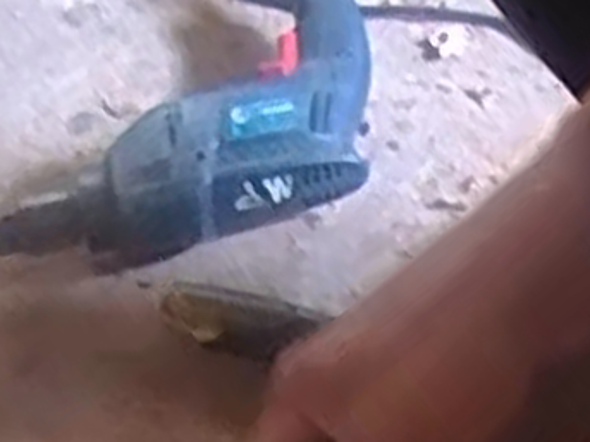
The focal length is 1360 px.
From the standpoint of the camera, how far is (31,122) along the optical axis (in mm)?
871

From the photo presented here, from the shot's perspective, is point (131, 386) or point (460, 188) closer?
point (131, 386)

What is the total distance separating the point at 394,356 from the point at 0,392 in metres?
0.376

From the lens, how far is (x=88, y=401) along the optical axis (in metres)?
0.703

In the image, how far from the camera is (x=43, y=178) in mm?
830

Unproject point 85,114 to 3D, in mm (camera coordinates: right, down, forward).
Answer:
(-134, -68, 870)

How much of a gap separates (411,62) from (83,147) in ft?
0.714

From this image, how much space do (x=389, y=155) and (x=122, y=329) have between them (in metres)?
0.200

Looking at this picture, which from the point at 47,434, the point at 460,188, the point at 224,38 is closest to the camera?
the point at 47,434

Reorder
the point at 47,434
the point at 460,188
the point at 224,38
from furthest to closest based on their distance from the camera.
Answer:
the point at 224,38 > the point at 460,188 > the point at 47,434

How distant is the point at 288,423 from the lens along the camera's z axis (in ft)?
1.350

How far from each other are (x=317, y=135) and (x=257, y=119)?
3.5 cm

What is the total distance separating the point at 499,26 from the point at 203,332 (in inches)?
12.46

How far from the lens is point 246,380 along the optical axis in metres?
0.696

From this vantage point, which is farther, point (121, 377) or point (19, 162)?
point (19, 162)

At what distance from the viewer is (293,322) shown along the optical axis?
717 millimetres

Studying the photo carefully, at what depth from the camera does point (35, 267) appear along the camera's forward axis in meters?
0.763

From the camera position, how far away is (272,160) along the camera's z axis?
750 millimetres

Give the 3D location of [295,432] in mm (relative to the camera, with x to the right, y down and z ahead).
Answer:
(0, 63, 409)

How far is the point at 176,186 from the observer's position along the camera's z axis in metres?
0.751

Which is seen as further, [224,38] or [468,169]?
[224,38]

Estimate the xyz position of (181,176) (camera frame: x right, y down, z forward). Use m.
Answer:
(-0.062, -0.025, 0.750)

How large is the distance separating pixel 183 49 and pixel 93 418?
30.4 centimetres
